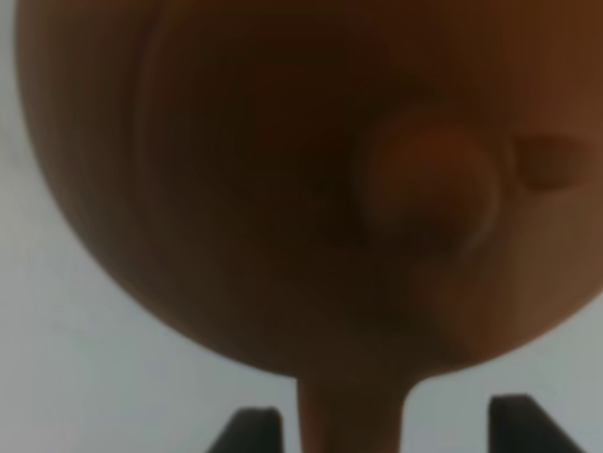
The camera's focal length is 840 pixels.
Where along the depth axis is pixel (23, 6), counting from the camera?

6.0 inches

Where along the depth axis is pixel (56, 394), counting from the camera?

8.0 inches

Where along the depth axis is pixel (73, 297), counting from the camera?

7.4 inches

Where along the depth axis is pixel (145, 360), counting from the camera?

7.7 inches

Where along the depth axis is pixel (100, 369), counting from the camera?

7.8 inches

